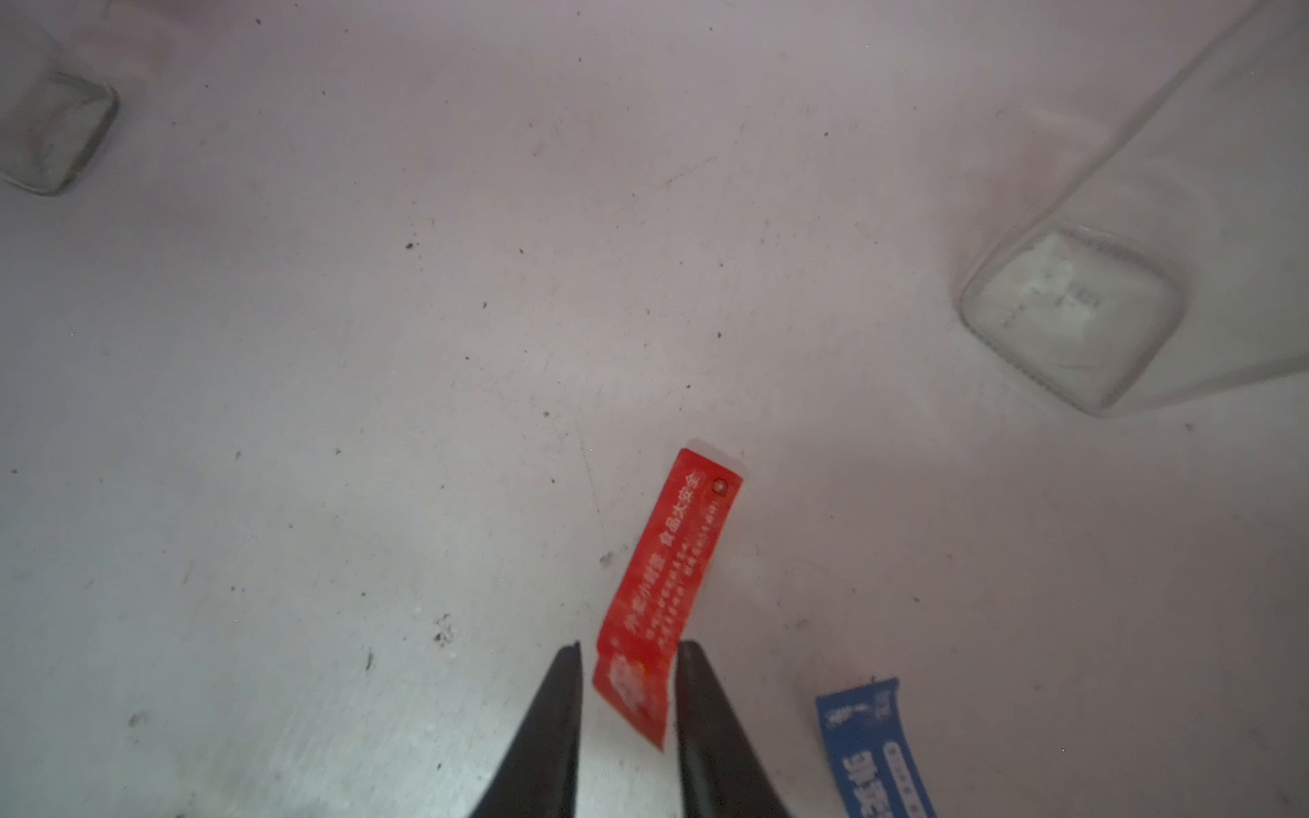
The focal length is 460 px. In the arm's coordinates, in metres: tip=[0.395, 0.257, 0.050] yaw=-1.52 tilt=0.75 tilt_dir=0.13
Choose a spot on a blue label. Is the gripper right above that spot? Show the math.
Blue label: at (871, 750)
Going straight down, the gripper lands at: (644, 637)
Gap right in the picture: about 0.061 m
Gap up in the picture: about -0.024 m
Picture right, in the arm's axes = (cos(yaw), sin(yaw)) = (cos(-1.52), sin(-1.52)) = (0.051, -0.999)
Picture up, in the arm's axes = (-sin(yaw), cos(yaw)) = (0.999, 0.051)
Move = gap right * picture right + gap up * picture up = 0.061 * (0.051, -0.999) + (-0.024) * (0.999, 0.051) = (-0.021, -0.062) m
Target = tip + move = (0.395, 0.257) + (-0.021, -0.062) = (0.374, 0.195) m
Length of the move = sqrt((-0.021)^2 + (-0.062)^2) = 0.065 m
Lined up (within 0.02 m)? 0.065 >= 0.02, so no
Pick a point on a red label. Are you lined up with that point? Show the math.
Red label: at (668, 566)
Going straight down, the gripper lands at: (644, 637)
Gap right in the picture: about 0.008 m
Gap up in the picture: about 0.019 m
Picture right, in the arm's axes = (cos(yaw), sin(yaw)) = (cos(-1.52), sin(-1.52)) = (0.051, -0.999)
Picture up, in the arm's axes = (-sin(yaw), cos(yaw)) = (0.999, 0.051)
Move = gap right * picture right + gap up * picture up = 0.008 * (0.051, -0.999) + 0.019 * (0.999, 0.051) = (0.019, -0.007) m
Target = tip + move = (0.395, 0.257) + (0.019, -0.007) = (0.414, 0.250) m
Length of the move = sqrt(0.019^2 + (-0.007)^2) = 0.02025 m
Lined up (within 0.02 m)? 0.02025 >= 0.02, so no
